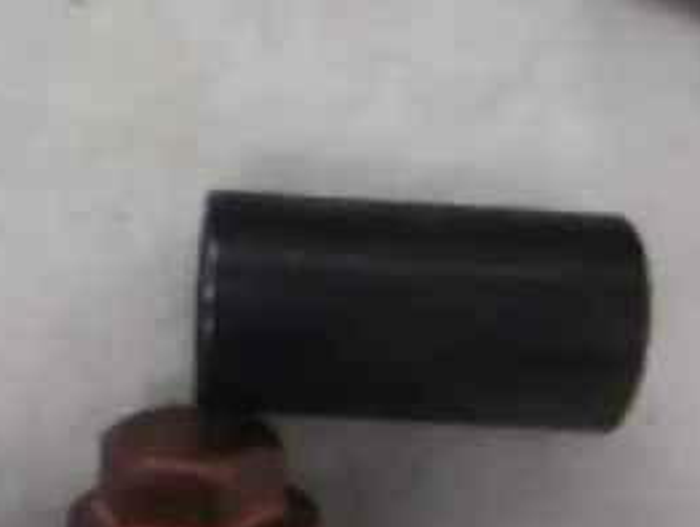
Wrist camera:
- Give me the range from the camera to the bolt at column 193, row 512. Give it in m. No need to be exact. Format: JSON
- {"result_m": 0.10}
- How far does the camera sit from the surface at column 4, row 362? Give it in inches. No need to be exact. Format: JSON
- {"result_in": 4}
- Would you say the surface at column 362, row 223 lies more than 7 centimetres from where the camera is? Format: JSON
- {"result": true}
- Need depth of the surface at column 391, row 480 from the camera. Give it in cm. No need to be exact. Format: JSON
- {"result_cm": 11}
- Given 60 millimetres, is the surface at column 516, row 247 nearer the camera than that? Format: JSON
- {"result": false}
